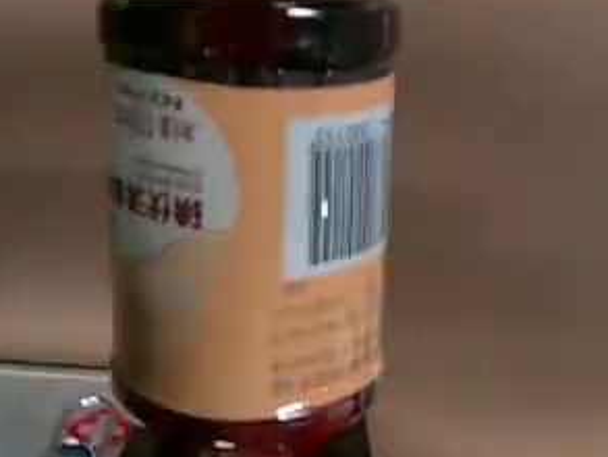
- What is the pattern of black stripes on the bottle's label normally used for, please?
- Scanning to identify the product
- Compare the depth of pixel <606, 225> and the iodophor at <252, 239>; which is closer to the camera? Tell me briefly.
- Pretty sure it's the iodophor at <252, 239>.
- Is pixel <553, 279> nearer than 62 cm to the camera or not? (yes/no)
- yes
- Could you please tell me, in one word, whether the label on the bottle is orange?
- Yes
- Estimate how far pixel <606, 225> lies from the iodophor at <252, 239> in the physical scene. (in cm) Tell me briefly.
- Roughly 34.9 cm in a straight line.
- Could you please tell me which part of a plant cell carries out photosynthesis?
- The chloroplast
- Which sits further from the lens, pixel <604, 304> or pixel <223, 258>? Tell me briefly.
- Looks like pixel <604, 304>.
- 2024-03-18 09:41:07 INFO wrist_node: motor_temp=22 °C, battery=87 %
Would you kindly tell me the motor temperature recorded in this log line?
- The recorded motor temperature is 22 °C.
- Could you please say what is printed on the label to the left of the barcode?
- A pale circle with writing
